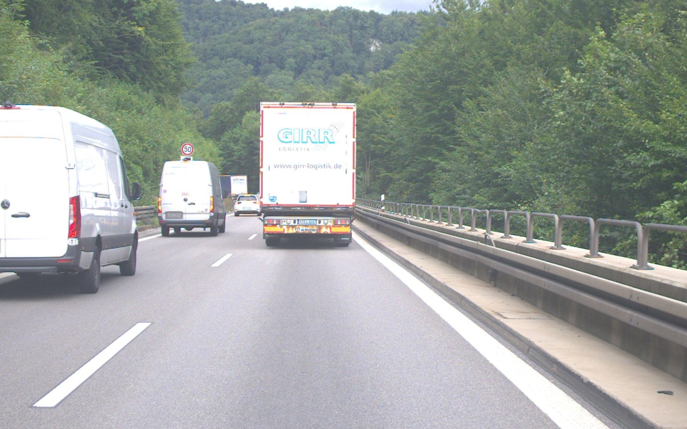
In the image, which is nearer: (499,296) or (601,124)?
(499,296)

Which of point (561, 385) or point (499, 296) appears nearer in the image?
point (561, 385)

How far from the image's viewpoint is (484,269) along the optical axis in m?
22.7

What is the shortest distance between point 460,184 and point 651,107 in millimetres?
45947

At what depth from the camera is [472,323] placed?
1590 centimetres

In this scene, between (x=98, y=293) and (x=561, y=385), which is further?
(x=98, y=293)

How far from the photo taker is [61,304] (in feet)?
59.7

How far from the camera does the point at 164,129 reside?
2836 inches

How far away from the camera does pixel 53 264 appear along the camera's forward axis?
17.1 metres

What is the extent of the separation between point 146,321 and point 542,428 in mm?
7733

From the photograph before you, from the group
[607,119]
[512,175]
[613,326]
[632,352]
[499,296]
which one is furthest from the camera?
[512,175]

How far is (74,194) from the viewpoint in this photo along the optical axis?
17300mm

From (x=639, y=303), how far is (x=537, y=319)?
4033mm

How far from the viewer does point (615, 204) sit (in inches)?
1450

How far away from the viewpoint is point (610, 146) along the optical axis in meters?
34.6

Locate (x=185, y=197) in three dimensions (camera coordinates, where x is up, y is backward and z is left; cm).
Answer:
(56, -4588, 532)

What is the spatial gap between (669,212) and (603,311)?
16.3 metres

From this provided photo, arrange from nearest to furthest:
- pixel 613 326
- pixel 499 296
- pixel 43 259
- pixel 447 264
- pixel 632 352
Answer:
pixel 632 352, pixel 613 326, pixel 43 259, pixel 499 296, pixel 447 264

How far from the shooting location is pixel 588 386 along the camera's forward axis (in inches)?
407

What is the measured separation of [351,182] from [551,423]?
2630 cm

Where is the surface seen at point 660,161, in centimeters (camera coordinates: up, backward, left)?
(104, -2704, -628)

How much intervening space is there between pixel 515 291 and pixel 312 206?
16.9m

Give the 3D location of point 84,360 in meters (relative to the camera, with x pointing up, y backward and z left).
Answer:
(-1.29, -12.15, 2.31)
